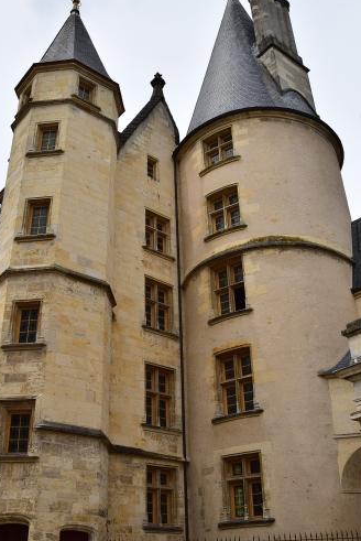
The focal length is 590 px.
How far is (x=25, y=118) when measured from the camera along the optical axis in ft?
62.4

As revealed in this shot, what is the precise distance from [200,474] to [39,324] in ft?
20.4

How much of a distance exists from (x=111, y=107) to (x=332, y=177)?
7825 millimetres

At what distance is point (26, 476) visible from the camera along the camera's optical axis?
1277 centimetres

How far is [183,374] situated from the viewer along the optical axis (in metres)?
18.2

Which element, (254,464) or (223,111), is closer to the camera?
(254,464)

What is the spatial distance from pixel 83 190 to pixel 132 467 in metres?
8.08

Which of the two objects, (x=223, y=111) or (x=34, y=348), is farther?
(x=223, y=111)

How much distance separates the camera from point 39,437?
1316 cm

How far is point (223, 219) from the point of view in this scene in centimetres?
1931

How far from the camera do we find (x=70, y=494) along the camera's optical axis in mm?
13035

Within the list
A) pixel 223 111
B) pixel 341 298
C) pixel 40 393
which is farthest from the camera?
pixel 223 111

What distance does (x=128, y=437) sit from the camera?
1578 cm

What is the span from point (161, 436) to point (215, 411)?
1.70 meters

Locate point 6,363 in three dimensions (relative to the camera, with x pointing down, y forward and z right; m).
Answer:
(2.25, 14.18, -4.25)

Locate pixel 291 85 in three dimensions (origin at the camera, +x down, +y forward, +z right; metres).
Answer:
(-7.12, 23.15, 4.26)

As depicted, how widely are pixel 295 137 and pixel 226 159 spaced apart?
2.42 m

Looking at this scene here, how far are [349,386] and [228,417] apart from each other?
3.35 meters

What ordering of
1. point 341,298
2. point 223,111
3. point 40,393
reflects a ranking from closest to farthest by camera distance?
point 40,393
point 341,298
point 223,111

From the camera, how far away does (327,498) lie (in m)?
14.4

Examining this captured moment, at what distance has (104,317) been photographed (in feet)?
52.0

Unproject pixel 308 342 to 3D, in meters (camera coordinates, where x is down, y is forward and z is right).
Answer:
(1.97, 16.22, 3.52)

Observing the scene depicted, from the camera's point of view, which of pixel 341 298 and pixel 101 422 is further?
pixel 341 298
